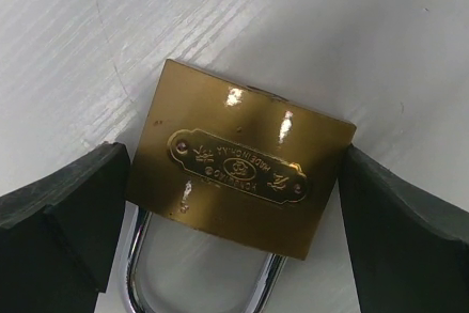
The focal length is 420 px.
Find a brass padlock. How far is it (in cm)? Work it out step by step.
Position in the image: (235, 161)
Opposite edges: (129, 185), (307, 252)
Size in the image = sqrt((307 - 129)^2 + (252 - 185)^2) = 190 px
Physical size ≈ 6.5 cm
Depth = focal length * physical size / size in the image = 420 * 6.5 / 190 = 14.4 cm
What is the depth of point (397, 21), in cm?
14.7
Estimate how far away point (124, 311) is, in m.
0.16
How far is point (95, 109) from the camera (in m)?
0.15
